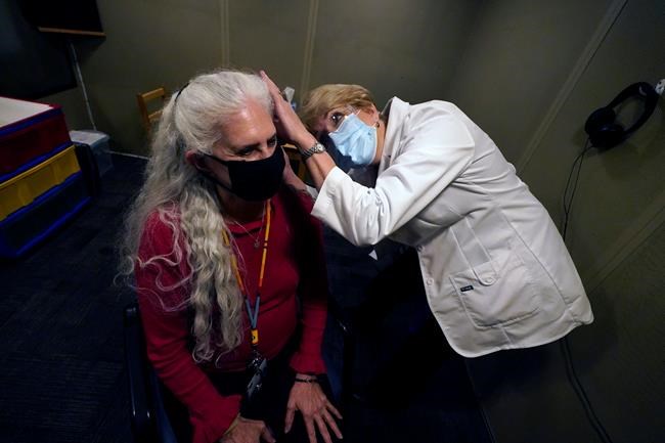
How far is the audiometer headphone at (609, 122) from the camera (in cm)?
93.0
